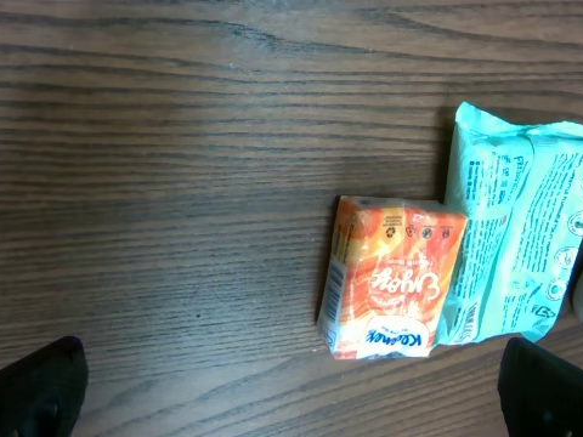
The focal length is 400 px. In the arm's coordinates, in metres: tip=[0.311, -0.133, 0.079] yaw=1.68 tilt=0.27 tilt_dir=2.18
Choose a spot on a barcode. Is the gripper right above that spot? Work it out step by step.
Barcode: pixel (337, 272)
Where the gripper would land: (238, 233)
Error right in the image ≈ 0.042 m
Error up in the image ≈ -0.017 m
Image right, in the arm's axes = (cos(yaw), sin(yaw)) = (cos(1.68), sin(1.68)) = (-0.109, 0.994)
Image up, in the arm's axes = (-sin(yaw), cos(yaw)) = (-0.994, -0.109)
Move = error right × image right + error up × image up = 0.042 × (-0.109, 0.994) + (-0.017) × (-0.994, -0.109) = (0.012, 0.044) m
Goal = tip + move = (0.311, -0.133) + (0.012, 0.044) = (0.323, -0.089) m
Length of the move = √(0.012² + 0.044²) = 0.046 m
Lined up (within 0.02 m)? 0.046 ≥ 0.02, so no
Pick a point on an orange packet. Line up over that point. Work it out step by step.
Orange packet: pixel (396, 234)
Where the gripper would land: (238, 233)
Error right in the image ≈ 0.064 m
Error up in the image ≈ 0.003 m
Image right, in the arm's axes = (cos(yaw), sin(yaw)) = (cos(1.68), sin(1.68)) = (-0.109, 0.994)
Image up, in the arm's axes = (-sin(yaw), cos(yaw)) = (-0.994, -0.109)
Move = error right × image right + error up × image up = 0.064 × (-0.109, 0.994) + 0.003 × (-0.994, -0.109) = (-0.010, 0.063) m
Goal = tip + move = (0.311, -0.133) + (-0.010, 0.063) = (0.301, -0.070) m
Length of the move = √((-0.010)² + 0.063²) = 0.064 m
Lined up already (within 0.02 m)? 0.064 ≥ 0.02, so no
